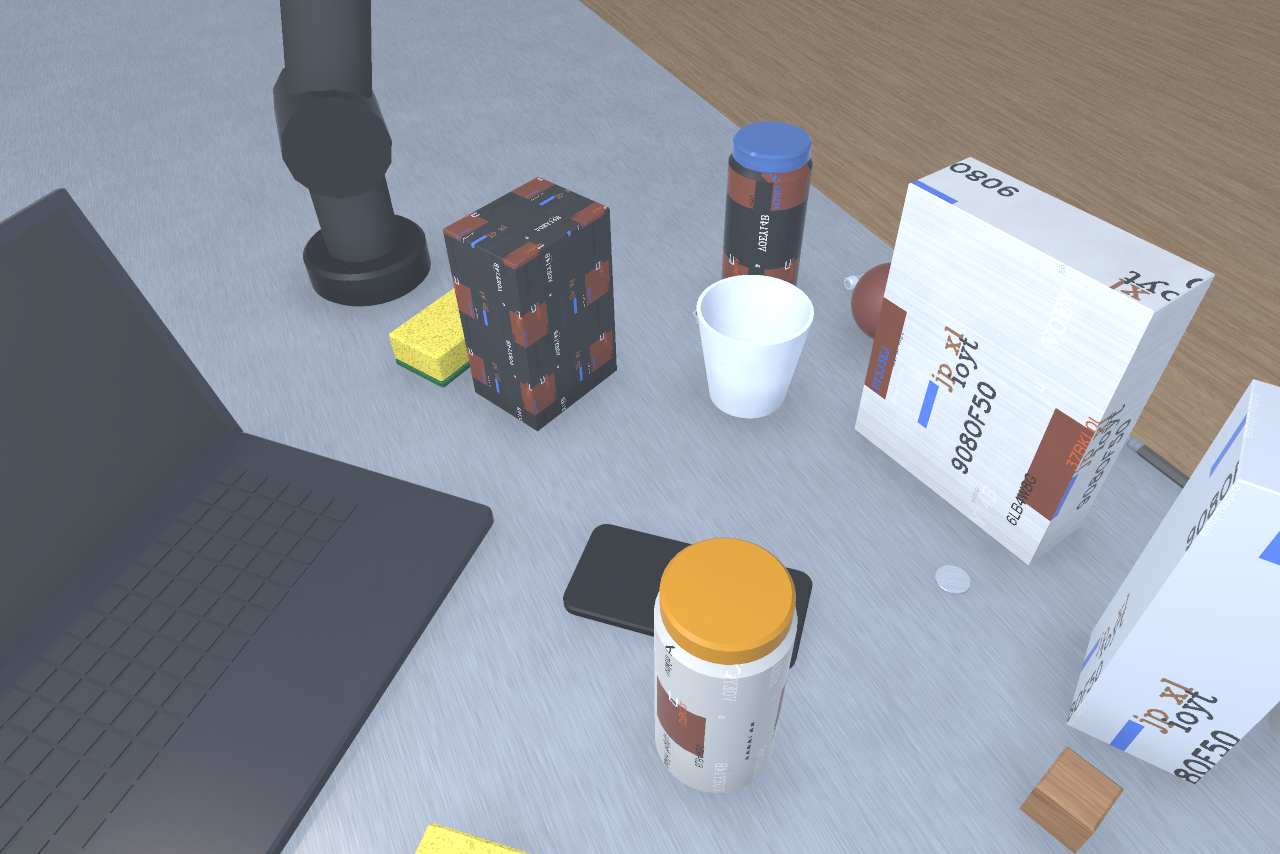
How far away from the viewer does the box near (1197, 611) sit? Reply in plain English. 399 mm or so.
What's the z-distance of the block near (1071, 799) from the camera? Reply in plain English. The depth is 435 mm.
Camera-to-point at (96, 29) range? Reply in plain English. Maybe 1289 mm.
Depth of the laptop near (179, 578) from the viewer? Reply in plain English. That's 564 mm.
